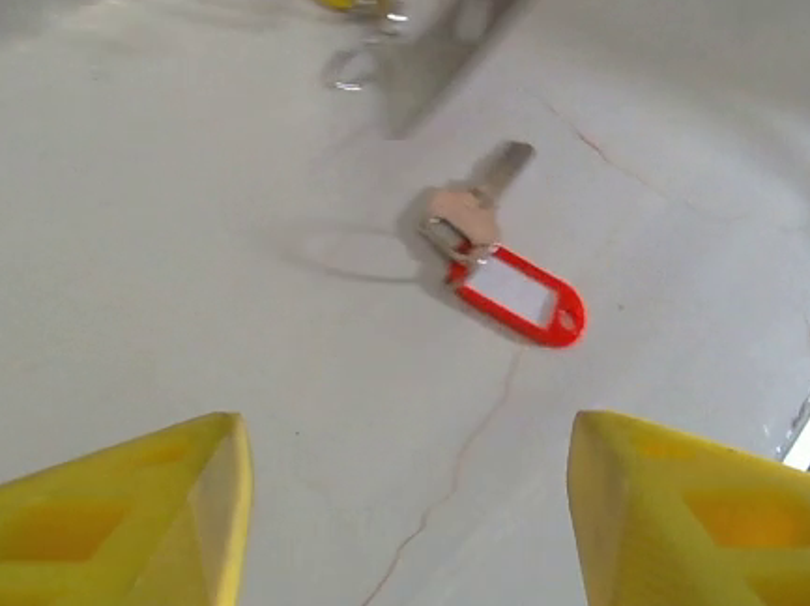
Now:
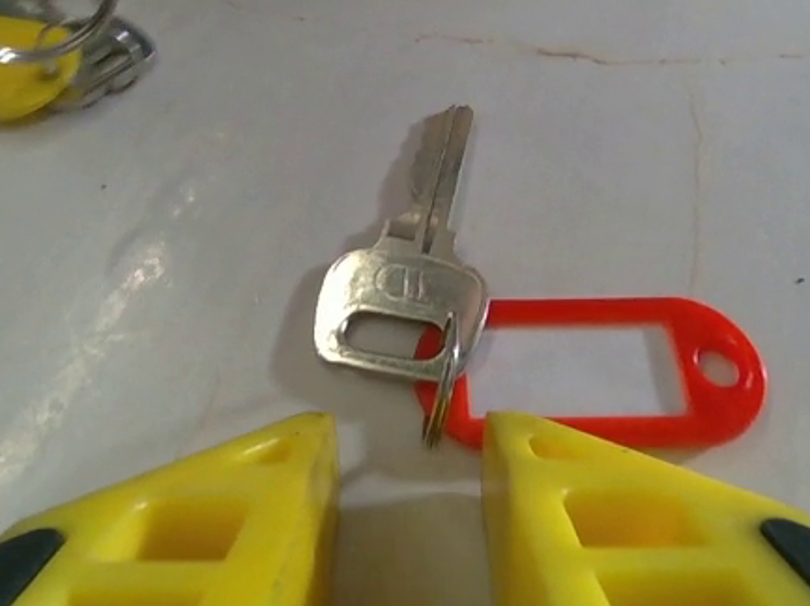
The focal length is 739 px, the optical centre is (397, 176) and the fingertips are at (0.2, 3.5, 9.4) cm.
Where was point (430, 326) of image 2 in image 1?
[467, 241]
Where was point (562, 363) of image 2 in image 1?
[511, 285]
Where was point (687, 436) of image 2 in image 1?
[539, 338]
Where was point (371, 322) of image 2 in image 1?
[444, 225]
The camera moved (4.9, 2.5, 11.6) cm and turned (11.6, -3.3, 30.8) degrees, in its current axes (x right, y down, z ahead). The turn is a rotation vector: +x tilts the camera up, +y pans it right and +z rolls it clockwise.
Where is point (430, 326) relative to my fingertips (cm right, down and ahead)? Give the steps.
In image 1: (467, 241)
Lens distortion: small
With the camera's turn undone = (467, 241) rotated by (-11.6, 3.3, -30.8) degrees = (576, 331)
Disparity in x = 576 - 430 = 146 px
Pixels from centre = 576 - 397 = 179 px
Depth = (focal length × move right - pixels from centre × move ahead) / disparity = (739 × 4.9 - 179 × 11.6) / 146 = (3621.1 - 2076.4) / 146 = 1544.7 / 146 = 10.6 cm
Right of the camera = (x - centre x) × depth / focal length = (430 - 397) × 10.6 / 739 = 0.5 cm
Down from the camera = (y - centre y) × depth / focal length = (326 - 176) × 10.6 / 739 = 2.2 cm
Offset = (right, down, depth) - fingertips = (0.5, 2.2, 10.6) - (0.2, 3.5, 9.4) = (0.3, -1.3, 1.2) cm
If I closed now, would that point be between the fingertips? no
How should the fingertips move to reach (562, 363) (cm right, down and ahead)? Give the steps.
In image 1: (511, 285)
Lens distortion: small
With the camera's turn undone = (511, 285) rotated by (-11.6, 3.3, -30.8) degrees = (642, 348)
Disparity in x = 642 - 562 = 80 px
Pixels from centre = 642 - 397 = 245 px
Depth = (focal length × move right - pixels from centre × move ahead) / disparity = (739 × 4.9 - 245 × 11.6) / 80 = (3621.1 - 2842) / 80 = 779.1 / 80 = 9.7 cm
Right of the camera = (x - centre x) × depth / focal length = (562 - 397) × 9.7 / 739 = 2.2 cm
Down from the camera = (y - centre y) × depth / focal length = (363 - 176) × 9.7 / 739 = 2.5 cm
Offset = (right, down, depth) - fingertips = (2.2, 2.5, 9.7) - (0.2, 3.5, 9.4) = (2.0, -1.0, 0.3) cm
If I closed now, would that point be between the fingertips? maybe
